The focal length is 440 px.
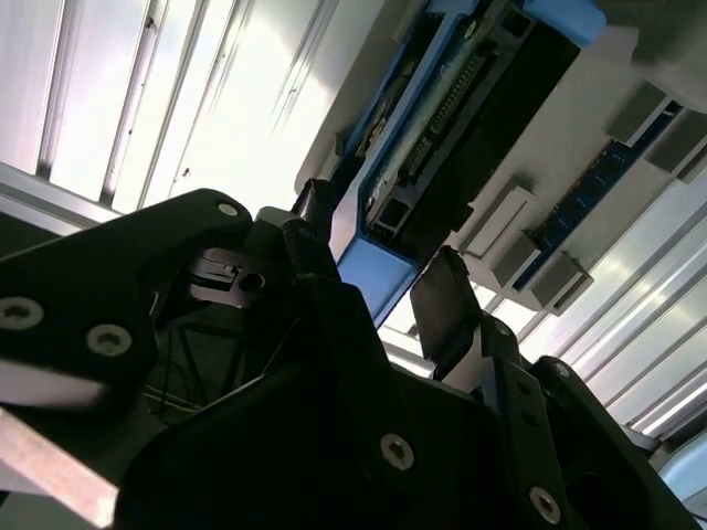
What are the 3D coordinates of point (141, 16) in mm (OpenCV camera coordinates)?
(-113, -133, 233)

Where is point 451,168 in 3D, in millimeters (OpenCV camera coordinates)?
(27, -25, 118)

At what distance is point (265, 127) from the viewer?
0.265 metres

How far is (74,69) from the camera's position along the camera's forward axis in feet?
0.807

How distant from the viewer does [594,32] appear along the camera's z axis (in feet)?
0.304

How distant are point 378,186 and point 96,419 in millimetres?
96

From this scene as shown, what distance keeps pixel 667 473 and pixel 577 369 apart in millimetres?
139

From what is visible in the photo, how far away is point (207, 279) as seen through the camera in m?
0.099

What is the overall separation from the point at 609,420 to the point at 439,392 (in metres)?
0.046

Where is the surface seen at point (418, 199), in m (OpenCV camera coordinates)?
(0.019, -0.018, 0.123)

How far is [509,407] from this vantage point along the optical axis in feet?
0.278

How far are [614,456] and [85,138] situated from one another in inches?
11.95

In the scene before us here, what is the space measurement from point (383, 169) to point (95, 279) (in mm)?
88

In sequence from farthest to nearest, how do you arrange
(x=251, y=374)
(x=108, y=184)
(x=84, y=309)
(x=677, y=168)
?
(x=108, y=184)
(x=677, y=168)
(x=251, y=374)
(x=84, y=309)

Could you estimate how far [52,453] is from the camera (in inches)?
2.21

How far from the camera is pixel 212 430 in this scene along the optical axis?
64 millimetres

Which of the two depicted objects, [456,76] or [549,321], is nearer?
[456,76]

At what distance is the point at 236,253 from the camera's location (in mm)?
99

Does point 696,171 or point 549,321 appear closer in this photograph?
point 696,171

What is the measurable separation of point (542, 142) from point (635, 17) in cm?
13.6

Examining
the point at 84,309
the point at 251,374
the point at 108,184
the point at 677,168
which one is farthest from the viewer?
the point at 108,184

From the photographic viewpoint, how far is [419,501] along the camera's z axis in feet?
0.215
